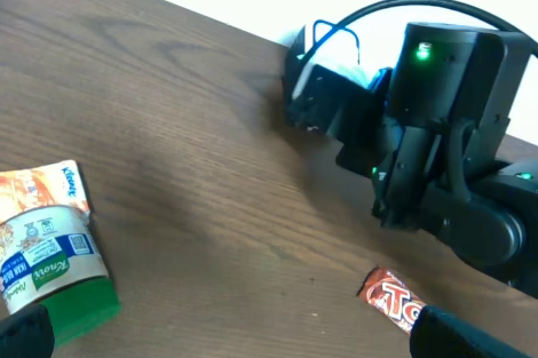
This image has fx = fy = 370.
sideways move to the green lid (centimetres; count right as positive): -9.4
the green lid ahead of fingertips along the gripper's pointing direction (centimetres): 11.1
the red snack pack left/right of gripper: right
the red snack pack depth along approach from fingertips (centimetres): 23.9
